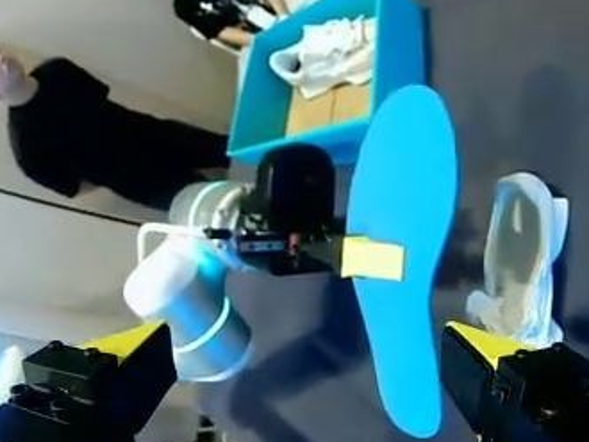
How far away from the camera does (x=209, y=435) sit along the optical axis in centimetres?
206.6

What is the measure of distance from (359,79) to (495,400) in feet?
2.24

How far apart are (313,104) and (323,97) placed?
0.03m

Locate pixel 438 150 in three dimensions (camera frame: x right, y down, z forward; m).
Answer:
(0.090, -0.043, 0.220)

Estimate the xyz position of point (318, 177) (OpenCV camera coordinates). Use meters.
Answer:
(0.021, -0.037, 0.320)

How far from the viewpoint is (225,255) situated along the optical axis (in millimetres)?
380

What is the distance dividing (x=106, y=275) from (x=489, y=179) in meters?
1.62

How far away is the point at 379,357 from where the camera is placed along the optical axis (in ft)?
0.87

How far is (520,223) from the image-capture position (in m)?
0.42

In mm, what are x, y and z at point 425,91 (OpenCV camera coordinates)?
(89, -87, 233)

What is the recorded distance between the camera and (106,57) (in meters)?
1.58

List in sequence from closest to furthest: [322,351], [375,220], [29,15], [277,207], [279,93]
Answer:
[375,220], [277,207], [322,351], [279,93], [29,15]

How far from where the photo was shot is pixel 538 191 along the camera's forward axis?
1.120 ft

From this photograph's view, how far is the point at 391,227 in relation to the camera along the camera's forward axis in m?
0.24

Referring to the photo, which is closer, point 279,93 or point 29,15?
point 279,93

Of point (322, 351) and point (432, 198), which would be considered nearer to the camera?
point (432, 198)

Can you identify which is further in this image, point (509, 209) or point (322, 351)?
point (322, 351)

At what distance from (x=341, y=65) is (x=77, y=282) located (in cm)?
150.3

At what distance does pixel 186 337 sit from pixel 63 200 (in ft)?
4.13

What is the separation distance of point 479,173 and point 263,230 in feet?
1.18

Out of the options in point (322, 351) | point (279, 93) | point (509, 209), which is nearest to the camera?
point (509, 209)

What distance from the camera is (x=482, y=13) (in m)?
0.51

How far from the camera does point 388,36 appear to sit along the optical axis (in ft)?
1.68
